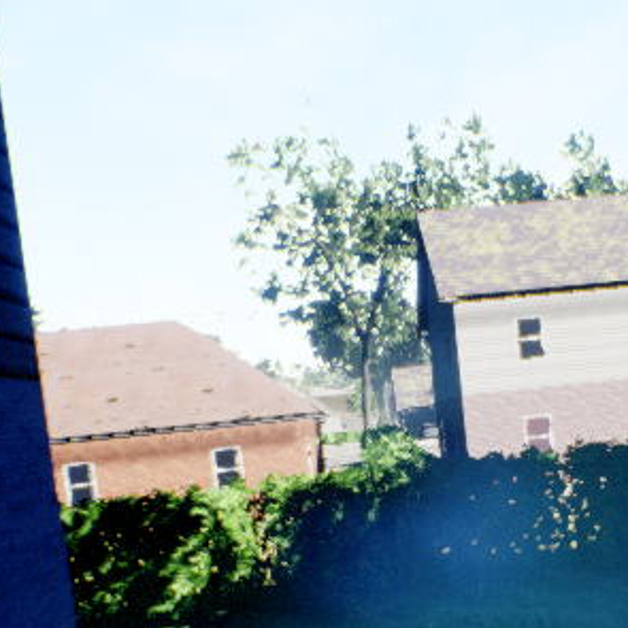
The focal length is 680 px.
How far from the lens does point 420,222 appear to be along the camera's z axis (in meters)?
29.1

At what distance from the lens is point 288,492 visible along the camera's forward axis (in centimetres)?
1110

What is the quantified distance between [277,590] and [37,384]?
9075mm

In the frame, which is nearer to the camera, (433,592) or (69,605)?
(69,605)

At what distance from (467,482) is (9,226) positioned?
930 cm

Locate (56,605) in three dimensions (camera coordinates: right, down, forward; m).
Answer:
(-1.15, 1.32, 3.07)

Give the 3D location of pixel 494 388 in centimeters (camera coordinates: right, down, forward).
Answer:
(643, 261, 2350)

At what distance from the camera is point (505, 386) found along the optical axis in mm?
23486

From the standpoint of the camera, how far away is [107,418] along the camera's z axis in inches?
978

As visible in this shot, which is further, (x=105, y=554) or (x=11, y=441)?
(x=105, y=554)

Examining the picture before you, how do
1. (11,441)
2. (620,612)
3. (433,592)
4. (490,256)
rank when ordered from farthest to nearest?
1. (490,256)
2. (433,592)
3. (620,612)
4. (11,441)

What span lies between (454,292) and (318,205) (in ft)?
47.1

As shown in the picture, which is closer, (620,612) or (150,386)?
(620,612)

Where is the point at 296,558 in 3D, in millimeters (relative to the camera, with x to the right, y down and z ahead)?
(-288, 4023, 10832)

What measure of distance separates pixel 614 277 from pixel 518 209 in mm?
6566

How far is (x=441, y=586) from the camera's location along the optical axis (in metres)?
10.9

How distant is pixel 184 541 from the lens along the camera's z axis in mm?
10952

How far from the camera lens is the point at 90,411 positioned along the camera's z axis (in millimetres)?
25286

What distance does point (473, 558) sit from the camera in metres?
11.6

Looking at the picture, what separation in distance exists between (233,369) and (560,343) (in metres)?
12.1

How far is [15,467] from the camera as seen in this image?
2991 mm

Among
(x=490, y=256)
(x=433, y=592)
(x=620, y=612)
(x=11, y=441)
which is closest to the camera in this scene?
(x=11, y=441)

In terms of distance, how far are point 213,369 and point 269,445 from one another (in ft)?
13.9
